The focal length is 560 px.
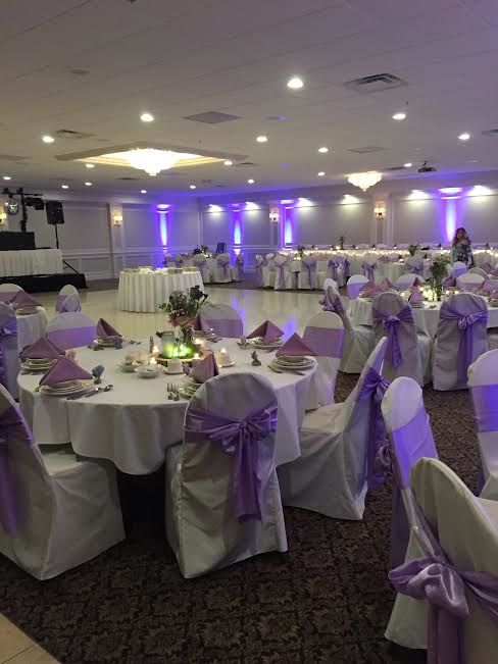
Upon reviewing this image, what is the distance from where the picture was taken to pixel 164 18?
3.80 meters

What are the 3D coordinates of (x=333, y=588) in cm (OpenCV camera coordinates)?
(37, 113, 248)

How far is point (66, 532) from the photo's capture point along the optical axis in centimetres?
259

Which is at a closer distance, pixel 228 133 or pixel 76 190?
pixel 228 133

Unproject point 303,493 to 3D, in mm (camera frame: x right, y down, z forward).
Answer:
(305, 900, 3131)

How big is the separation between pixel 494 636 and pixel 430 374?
14.9 ft

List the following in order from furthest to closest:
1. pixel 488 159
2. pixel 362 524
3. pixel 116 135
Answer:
pixel 488 159, pixel 116 135, pixel 362 524

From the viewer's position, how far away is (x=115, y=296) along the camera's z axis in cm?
1413

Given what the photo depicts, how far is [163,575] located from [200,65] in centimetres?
413

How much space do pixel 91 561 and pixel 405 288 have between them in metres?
5.59

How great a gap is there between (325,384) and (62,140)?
6842 mm

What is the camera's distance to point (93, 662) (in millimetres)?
2066

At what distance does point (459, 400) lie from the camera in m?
5.15

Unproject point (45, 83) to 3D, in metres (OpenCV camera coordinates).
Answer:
(-1.93, -2.36, 5.32)

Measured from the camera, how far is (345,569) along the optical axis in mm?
2615

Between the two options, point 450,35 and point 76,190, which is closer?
point 450,35

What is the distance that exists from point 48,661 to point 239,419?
1.14m

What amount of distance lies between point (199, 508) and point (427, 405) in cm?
308

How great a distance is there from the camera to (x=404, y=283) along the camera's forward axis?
7309 millimetres

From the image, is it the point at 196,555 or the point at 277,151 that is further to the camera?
the point at 277,151

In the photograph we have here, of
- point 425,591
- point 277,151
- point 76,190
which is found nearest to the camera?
point 425,591

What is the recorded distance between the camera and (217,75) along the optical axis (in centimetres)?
520

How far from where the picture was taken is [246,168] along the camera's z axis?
12781mm
